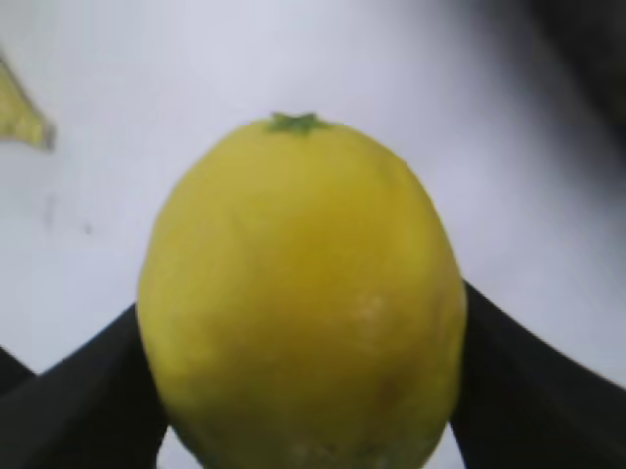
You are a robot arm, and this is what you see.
Judge whether the lemon located at (301, 293) lies more than 100 millimetres away from the camera. (yes/no)
no
What distance separates the spot at pixel (507, 285) from the camera?
228 millimetres
Along the viewing direction, how far away is the spot at pixel (475, 95)?
199 millimetres
What is the distance between the spot at pixel (207, 45) and the spot at pixel (475, 95), measured point to point?
111 millimetres
Can you tell how far the spot at pixel (12, 97) is from the camera?
201 millimetres
If you stretched a string from the spot at pixel (612, 184) straight to the lemon located at (301, 293), how long would it be?
198 millimetres
Tell me the distance between the spot at pixel (78, 131) and the spot at pixel (507, 285).
204 millimetres
